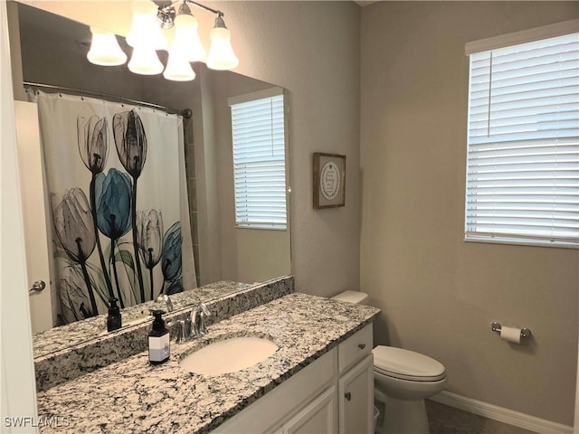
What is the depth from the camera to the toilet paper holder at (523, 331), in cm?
237.1
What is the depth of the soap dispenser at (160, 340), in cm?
126.3
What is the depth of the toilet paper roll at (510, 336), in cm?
230.1
